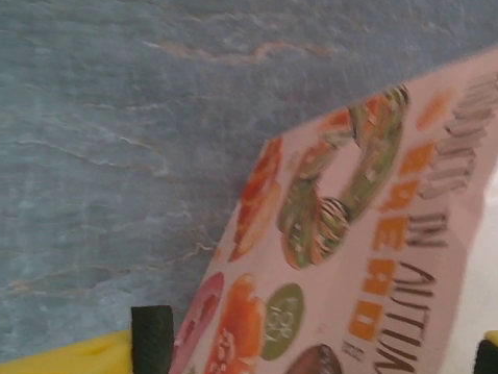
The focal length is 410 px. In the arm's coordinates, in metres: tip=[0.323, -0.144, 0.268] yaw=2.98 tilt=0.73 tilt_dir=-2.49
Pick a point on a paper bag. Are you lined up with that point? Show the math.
Paper bag: at (313, 340)
Going straight down, the gripper lands at: (146, 261)
Gap right in the image ≈ 0.038 m
Gap up in the image ≈ -0.020 m
Image right, in the arm's axes = (cos(yaw), sin(yaw)) = (cos(2.98), sin(2.98)) = (-0.987, 0.161)
Image up, in the arm's axes = (-sin(yaw), cos(yaw)) = (-0.161, -0.987)
Move = gap right × image right + gap up × image up = 0.038 × (-0.987, 0.161) + (-0.020) × (-0.161, -0.987) = (-0.034, 0.026) m
New position = tip + move = (0.323, -0.144) + (-0.034, 0.026) = (0.289, -0.118) m
Length of the move = √((-0.034)² + 0.026²) = 0.043 m
Lined up (within 0.02 m)? 0.043 ≥ 0.02, so no
